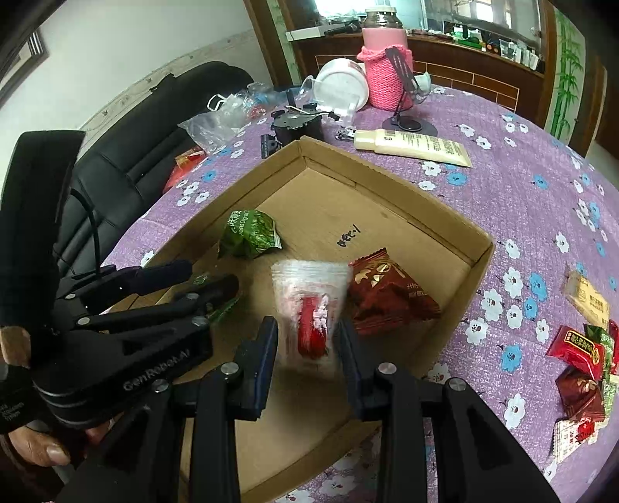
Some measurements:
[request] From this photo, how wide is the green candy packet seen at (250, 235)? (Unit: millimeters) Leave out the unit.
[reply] 42
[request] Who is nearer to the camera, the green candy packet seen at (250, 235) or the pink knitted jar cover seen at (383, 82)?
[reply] green candy packet
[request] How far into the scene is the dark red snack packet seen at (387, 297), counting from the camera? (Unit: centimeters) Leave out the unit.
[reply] 12.3
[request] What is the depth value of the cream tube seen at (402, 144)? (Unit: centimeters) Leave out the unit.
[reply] 22.6
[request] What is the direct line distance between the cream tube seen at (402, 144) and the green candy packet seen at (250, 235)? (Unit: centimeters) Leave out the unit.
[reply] 19.3
